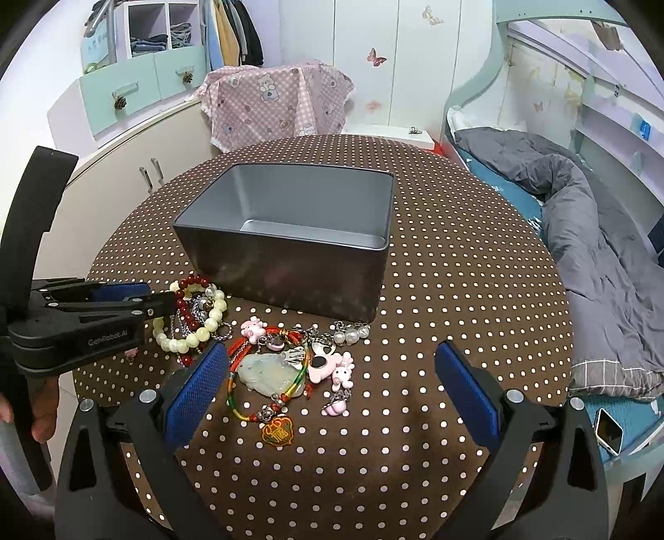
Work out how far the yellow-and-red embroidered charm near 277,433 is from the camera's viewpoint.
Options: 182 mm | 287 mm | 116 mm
116 mm
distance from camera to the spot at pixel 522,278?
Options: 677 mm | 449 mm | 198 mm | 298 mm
198 mm
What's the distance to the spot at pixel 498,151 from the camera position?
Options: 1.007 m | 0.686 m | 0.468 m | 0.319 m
1.007 m
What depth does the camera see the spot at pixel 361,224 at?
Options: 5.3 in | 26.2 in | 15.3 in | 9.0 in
9.0 in
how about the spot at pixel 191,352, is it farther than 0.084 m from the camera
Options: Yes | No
Yes
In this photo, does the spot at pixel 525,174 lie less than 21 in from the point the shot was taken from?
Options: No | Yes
No
